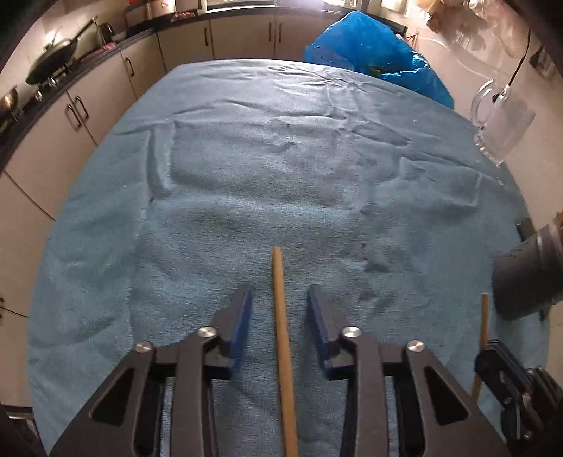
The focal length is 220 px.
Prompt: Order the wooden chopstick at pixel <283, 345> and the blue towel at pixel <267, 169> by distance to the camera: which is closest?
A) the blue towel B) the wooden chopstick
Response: B

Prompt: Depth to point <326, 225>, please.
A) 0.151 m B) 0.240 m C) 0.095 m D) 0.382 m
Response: A

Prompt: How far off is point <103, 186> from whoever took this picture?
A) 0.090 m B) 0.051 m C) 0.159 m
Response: C

